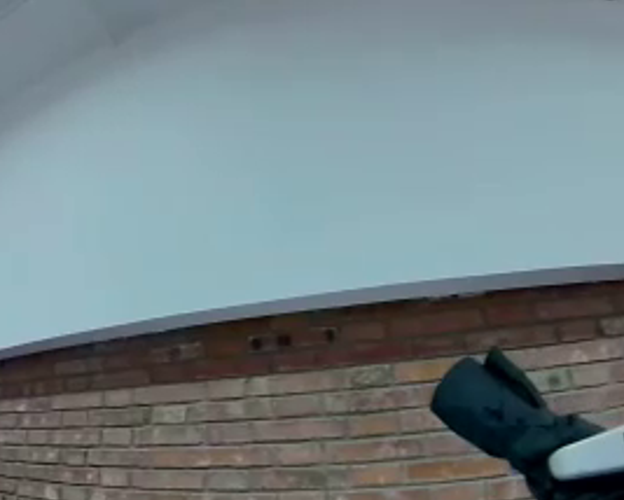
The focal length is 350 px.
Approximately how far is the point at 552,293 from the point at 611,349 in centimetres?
20.5

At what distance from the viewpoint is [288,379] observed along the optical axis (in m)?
0.814

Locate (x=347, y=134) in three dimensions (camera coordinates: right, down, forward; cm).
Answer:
(9.6, -32.2, 100.8)

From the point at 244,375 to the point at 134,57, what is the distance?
1.590 m

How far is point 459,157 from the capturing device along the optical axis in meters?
0.909

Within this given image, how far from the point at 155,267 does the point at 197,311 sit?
19.4cm

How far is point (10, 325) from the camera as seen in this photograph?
0.913m

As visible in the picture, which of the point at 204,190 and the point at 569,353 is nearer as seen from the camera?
the point at 569,353

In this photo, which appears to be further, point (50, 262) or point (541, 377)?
point (50, 262)

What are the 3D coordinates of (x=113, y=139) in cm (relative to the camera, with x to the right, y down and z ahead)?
(-71.7, -44.5, 124.2)

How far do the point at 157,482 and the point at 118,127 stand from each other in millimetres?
1250

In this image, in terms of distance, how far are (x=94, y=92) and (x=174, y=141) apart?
2.442 feet

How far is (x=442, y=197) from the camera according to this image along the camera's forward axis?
2.792 feet

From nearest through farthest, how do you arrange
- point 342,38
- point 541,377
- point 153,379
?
point 541,377 < point 153,379 < point 342,38

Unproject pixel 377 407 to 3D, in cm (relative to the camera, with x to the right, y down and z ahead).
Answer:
(15.5, 35.3, 74.2)

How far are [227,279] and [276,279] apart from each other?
0.122 metres

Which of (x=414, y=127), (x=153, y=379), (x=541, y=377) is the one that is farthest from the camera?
(x=414, y=127)

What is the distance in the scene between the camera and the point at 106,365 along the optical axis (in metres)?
0.928

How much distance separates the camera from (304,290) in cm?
77.8

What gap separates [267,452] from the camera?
725 millimetres

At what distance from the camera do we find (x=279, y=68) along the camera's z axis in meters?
1.236

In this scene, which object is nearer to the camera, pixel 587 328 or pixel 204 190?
pixel 587 328

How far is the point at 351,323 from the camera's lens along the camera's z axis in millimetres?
865
